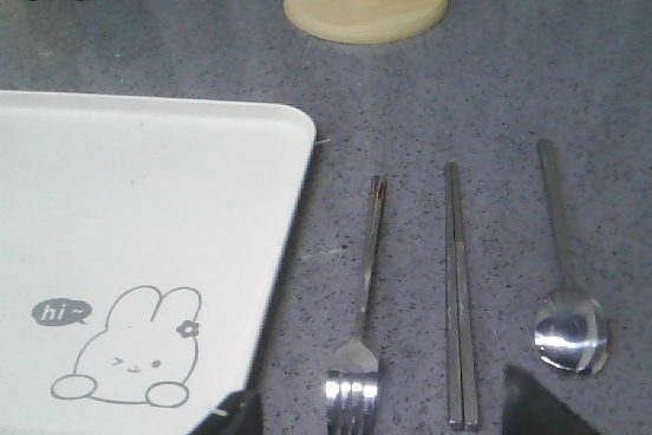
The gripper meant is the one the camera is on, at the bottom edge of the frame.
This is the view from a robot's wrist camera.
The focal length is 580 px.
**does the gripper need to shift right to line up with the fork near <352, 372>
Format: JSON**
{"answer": false}

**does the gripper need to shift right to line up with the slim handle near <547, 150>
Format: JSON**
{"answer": true}

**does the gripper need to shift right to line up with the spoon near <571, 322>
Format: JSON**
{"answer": true}

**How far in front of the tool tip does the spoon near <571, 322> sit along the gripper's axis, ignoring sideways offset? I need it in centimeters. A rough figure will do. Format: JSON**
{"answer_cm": 18}

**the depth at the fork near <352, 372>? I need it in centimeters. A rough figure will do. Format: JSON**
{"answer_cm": 28}

